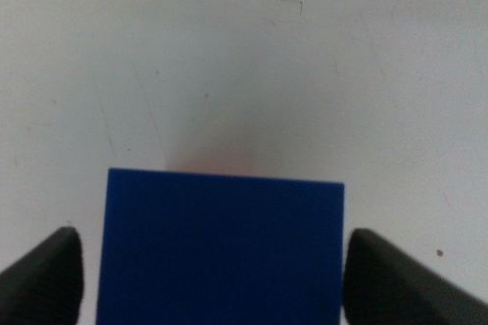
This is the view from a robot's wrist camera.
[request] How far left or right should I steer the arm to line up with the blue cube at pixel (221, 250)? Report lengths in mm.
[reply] right 3 millimeters
